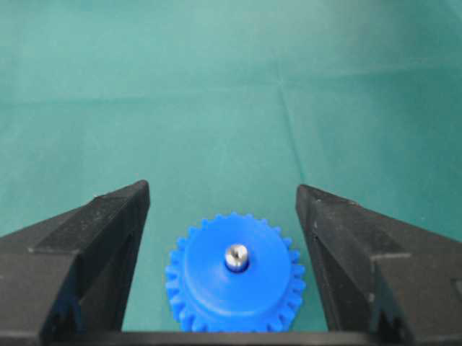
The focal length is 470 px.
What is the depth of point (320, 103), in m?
0.379
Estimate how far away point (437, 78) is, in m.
0.400
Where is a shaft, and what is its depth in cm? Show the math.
Location: (237, 254)
Edge pixels: (237, 244), (237, 273)
Size in the image = 273 - 244 = 29 px
Physical size ≈ 1.5 cm
Distance = focal length · physical size / size in the image = 470 · 1.5 / 29 = 24.3 cm
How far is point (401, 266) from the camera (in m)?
0.090
